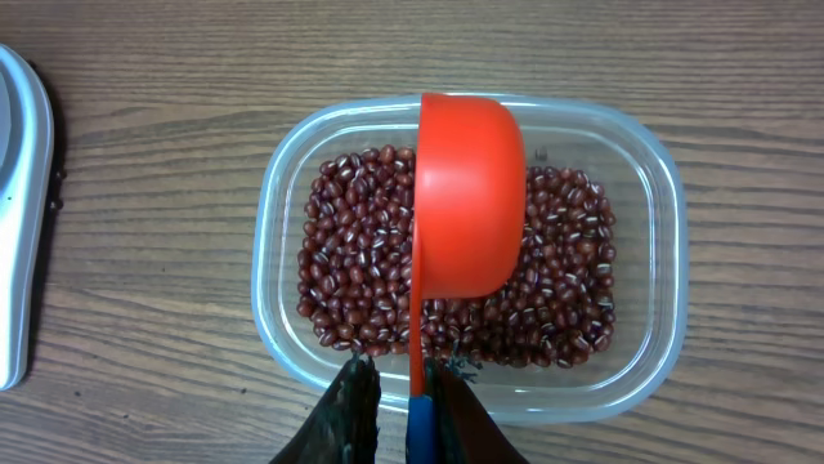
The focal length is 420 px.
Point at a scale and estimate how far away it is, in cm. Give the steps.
Pixel: (27, 123)
Edges: (27, 63), (27, 364)
Size in the image = 364 - 63 = 301 px
Real size ≈ 18.8 cm
Depth = focal length * real size / size in the image = 420 * 18.8 / 301 = 26.2 cm
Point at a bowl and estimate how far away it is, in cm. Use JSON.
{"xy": [582, 135], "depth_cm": 15.8}
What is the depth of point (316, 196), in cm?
18.5
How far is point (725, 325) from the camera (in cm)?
20.1
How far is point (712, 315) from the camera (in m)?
0.202
